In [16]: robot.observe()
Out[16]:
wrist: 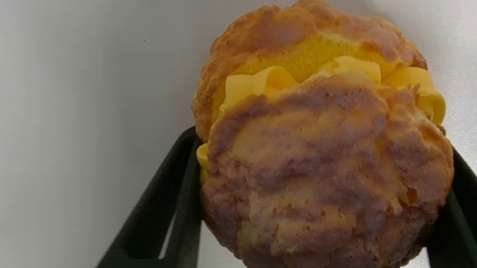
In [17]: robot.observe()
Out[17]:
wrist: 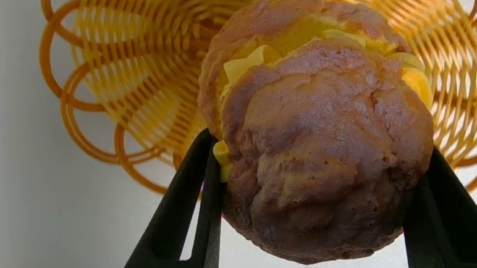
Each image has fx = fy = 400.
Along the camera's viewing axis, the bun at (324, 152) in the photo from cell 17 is ninety millimetres out.
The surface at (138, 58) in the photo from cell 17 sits one hundred seventy-eight millimetres from the camera.
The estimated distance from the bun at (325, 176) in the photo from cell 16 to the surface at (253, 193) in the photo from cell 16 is seventeen millimetres.
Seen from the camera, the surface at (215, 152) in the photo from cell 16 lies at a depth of ninety-five millimetres.
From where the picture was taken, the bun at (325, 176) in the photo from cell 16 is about eighty-five millimetres away.
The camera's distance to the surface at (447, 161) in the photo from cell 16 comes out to eighty-eight millimetres.
